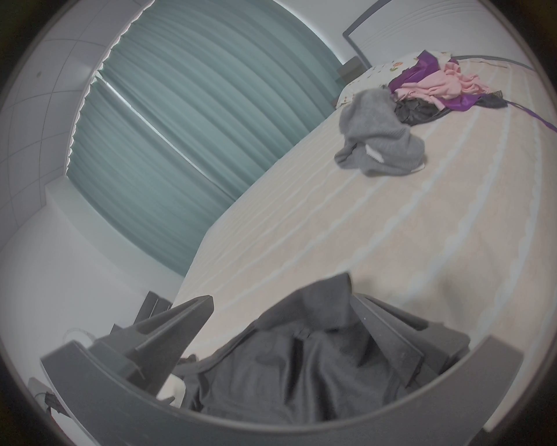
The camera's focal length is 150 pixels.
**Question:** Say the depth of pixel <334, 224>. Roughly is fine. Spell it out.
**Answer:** twenty-five centimetres

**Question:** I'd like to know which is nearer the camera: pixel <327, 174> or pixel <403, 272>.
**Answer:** pixel <403, 272>

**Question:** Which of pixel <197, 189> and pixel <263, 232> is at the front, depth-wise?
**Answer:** pixel <263, 232>

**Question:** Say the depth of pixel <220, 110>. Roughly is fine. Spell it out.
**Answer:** one hundred eight centimetres

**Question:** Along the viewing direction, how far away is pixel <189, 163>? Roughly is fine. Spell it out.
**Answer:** one hundred twenty-eight centimetres

